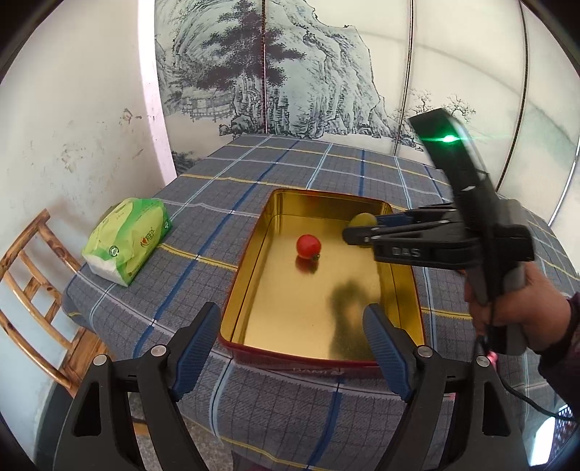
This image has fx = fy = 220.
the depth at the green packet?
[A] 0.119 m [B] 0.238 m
B

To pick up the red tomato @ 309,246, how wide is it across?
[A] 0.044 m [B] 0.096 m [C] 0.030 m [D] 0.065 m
C

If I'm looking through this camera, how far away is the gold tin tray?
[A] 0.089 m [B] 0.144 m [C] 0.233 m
C

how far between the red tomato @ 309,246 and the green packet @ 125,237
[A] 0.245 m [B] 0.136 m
A

